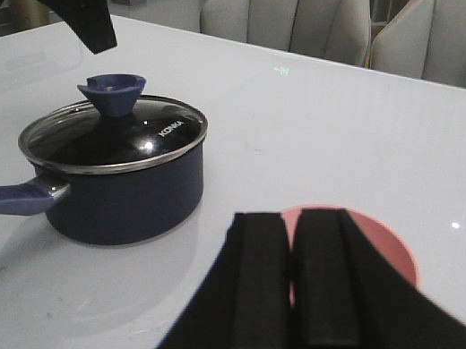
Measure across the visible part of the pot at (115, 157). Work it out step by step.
Real span ≈ 17.9 cm
Opposite edges: (24, 129), (202, 190)
Apparent span = √((202 - 24)² + (190 - 129)²) = 188 px
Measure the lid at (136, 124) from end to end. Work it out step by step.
Real span ≈ 17.1 cm
Opposite edges: (30, 124), (206, 124)
Apparent span = 206 - 30 = 176 px
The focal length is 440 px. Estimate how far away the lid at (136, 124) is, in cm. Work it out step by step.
Depth = focal length · real span / apparent span = 440 · 17.1 / 176 = 42.8 cm
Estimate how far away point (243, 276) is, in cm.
8.1
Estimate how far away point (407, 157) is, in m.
0.60
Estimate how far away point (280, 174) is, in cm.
54.7
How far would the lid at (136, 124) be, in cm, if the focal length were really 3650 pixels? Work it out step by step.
Depth = focal length · real span / apparent span = 3650 · 17.1 / 176 = 354.6 cm
